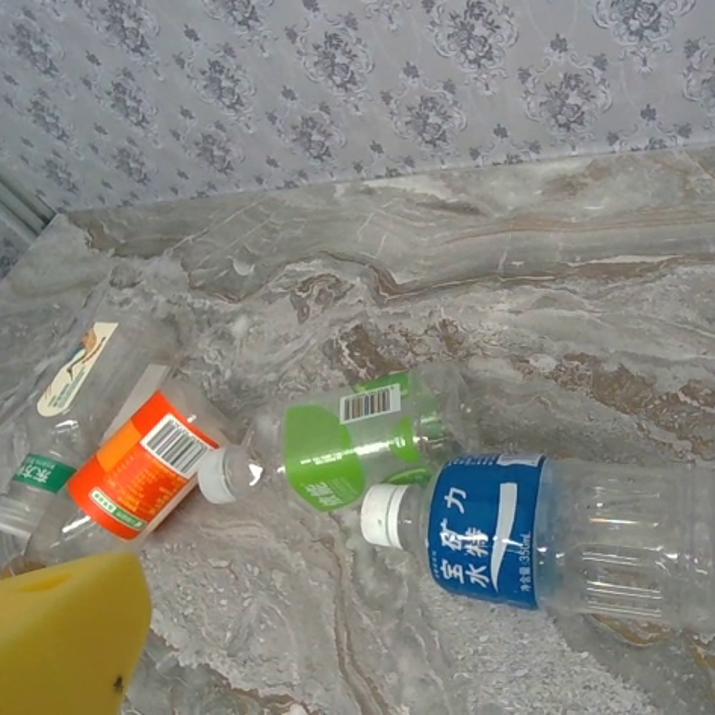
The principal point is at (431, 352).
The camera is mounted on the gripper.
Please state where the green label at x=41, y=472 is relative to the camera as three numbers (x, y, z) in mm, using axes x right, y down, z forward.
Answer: (-251, 77, 376)
